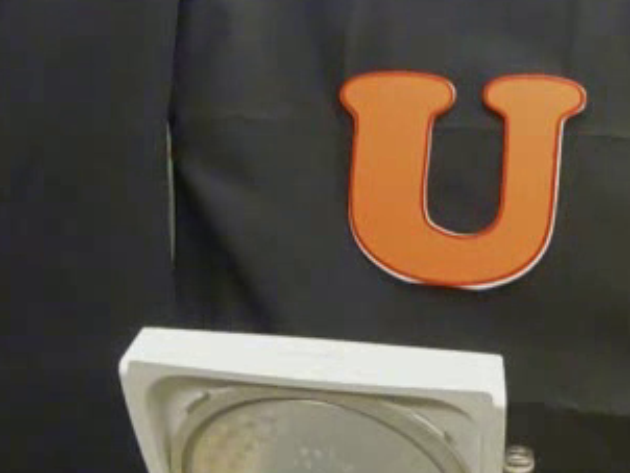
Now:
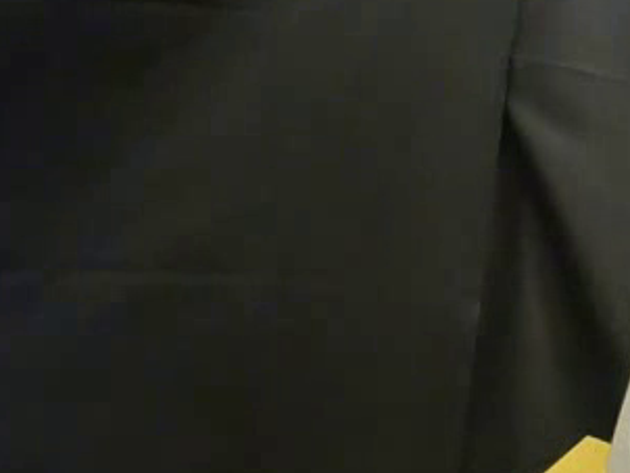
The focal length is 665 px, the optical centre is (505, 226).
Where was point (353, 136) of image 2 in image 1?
[15, 218]
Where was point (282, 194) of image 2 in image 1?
out of view
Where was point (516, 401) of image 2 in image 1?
hidden
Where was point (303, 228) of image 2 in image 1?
out of view
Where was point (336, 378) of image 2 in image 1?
[58, 457]
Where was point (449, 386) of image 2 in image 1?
hidden
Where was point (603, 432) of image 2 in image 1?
out of view
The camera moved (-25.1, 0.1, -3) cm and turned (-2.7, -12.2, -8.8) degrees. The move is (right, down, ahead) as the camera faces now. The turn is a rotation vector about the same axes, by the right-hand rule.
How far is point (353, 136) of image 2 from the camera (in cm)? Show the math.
Same point in image 1: (15, 218)
Lens distortion: too large to triangulate
Depth ≈ 79.3 cm
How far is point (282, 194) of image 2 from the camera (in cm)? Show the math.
Same point in image 1: out of view, so can't triangulate
Depth ≈ 74.0 cm
